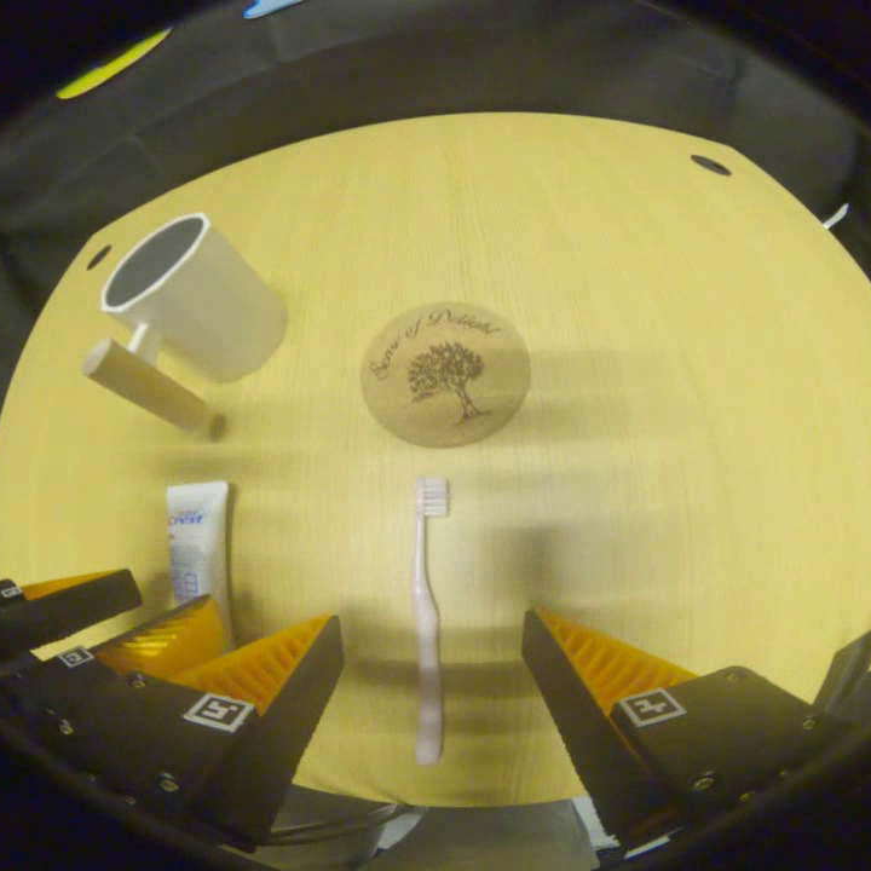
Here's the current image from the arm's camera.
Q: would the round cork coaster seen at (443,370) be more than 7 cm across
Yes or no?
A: Yes
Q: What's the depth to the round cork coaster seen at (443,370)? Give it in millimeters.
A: Around 214 mm
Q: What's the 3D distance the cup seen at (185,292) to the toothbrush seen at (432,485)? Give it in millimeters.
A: Around 175 mm
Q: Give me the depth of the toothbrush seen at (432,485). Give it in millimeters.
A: Around 199 mm
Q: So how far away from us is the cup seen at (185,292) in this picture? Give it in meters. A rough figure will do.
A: Around 0.15 m
